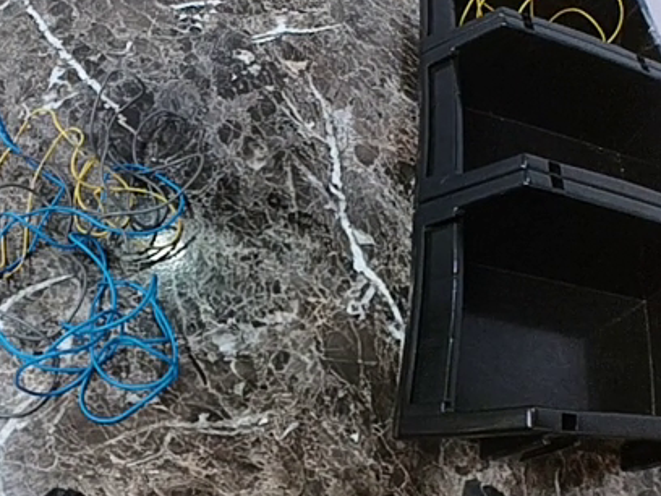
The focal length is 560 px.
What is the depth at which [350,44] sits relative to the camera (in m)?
0.386

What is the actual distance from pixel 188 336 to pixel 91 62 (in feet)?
0.681

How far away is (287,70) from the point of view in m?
0.362

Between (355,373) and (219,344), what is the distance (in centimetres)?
6.9

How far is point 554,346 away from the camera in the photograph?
29.4 centimetres

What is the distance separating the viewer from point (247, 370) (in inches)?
10.28

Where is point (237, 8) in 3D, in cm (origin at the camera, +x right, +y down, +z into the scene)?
(-6.7, -18.0, 38.7)

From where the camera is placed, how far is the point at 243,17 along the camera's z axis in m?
0.383

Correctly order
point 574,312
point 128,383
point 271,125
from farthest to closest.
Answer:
point 271,125 → point 574,312 → point 128,383

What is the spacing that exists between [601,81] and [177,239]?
0.282 metres

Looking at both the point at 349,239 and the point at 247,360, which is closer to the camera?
the point at 247,360

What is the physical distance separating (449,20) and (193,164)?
19.8cm

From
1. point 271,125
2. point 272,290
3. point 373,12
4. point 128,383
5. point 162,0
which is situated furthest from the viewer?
point 373,12

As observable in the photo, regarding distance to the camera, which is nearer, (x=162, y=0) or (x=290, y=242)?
(x=290, y=242)

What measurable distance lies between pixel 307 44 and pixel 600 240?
9.35 inches

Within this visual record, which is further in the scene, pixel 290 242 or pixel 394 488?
pixel 290 242

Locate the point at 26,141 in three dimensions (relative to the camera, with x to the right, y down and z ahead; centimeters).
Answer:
(-18.5, -6.5, 29.9)

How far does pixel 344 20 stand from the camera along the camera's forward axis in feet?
1.309

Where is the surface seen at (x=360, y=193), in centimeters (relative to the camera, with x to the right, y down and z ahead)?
(1.8, -3.1, 32.2)

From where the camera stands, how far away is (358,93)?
362 millimetres

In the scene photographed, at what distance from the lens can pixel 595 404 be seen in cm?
28.1

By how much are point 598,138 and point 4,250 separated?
15.51 inches

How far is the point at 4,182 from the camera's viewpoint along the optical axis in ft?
0.931
